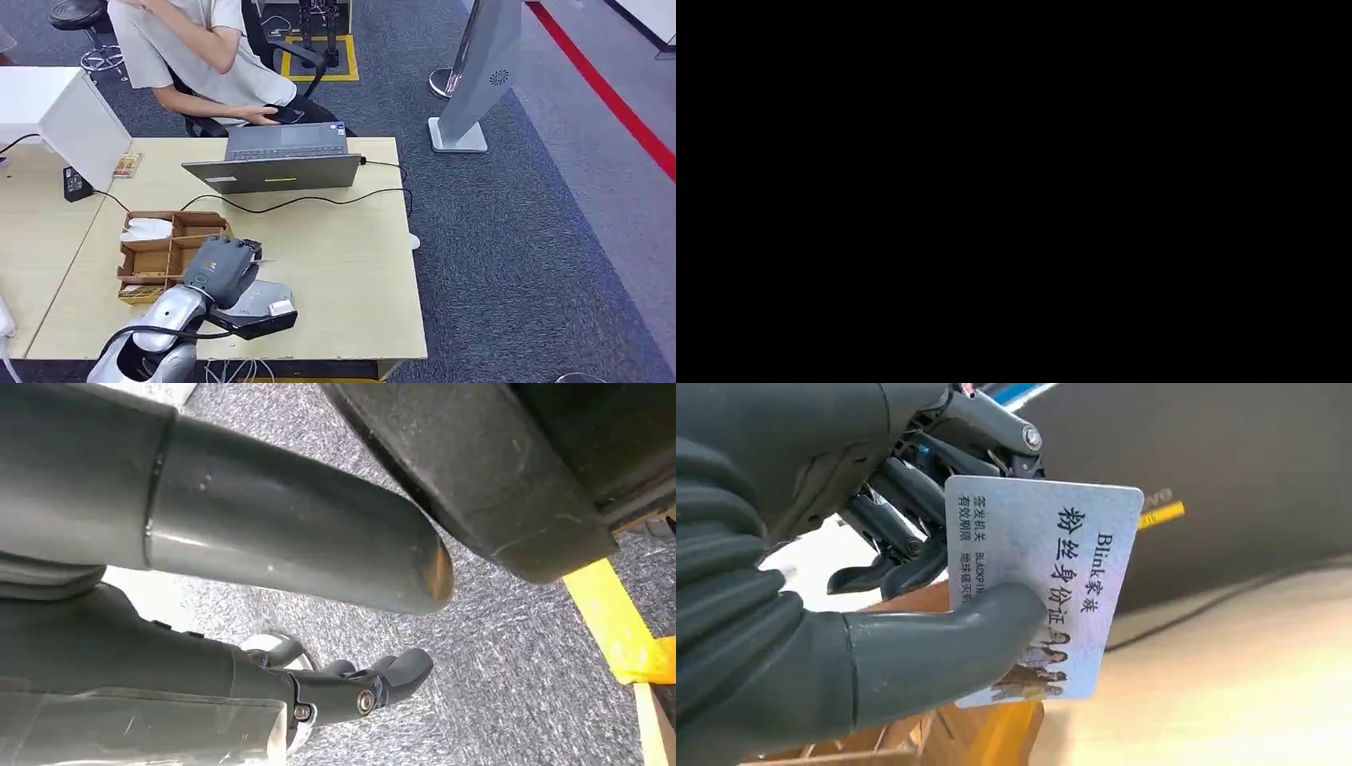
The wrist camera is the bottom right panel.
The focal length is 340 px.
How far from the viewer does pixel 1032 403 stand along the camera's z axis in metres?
0.255
